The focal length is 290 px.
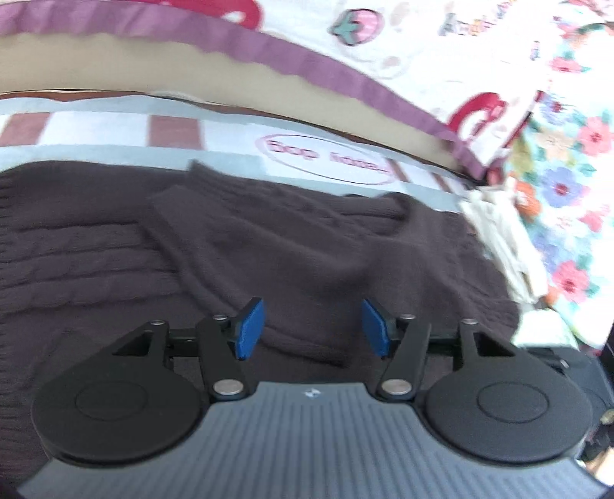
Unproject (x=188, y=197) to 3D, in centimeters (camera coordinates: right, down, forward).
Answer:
(-10.8, -4.1, 23.6)

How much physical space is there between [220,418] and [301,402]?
0.018 meters

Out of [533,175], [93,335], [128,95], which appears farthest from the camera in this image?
[533,175]

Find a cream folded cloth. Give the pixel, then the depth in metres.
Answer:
(495, 230), 0.576 metres

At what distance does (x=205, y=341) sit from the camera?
0.269 feet

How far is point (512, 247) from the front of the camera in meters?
0.549

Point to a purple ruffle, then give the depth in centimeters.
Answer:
(306, 65), 33.0 centimeters

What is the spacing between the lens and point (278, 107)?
0.384m

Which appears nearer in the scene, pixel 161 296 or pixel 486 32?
pixel 161 296

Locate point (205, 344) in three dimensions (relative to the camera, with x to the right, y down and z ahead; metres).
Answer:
(-0.032, 0.031, 0.079)

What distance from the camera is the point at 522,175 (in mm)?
738

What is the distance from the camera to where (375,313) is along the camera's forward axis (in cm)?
11.6

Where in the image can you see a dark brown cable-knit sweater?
[315,250]

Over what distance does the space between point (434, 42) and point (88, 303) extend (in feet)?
1.815

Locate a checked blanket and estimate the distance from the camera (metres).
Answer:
[230, 132], 0.327 metres

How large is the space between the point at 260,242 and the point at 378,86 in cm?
34.2

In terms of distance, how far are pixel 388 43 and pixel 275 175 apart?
266 millimetres

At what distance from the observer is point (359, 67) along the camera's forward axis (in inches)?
14.28

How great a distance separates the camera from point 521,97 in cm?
55.8

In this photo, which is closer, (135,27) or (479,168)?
(135,27)

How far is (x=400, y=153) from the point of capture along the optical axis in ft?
1.969
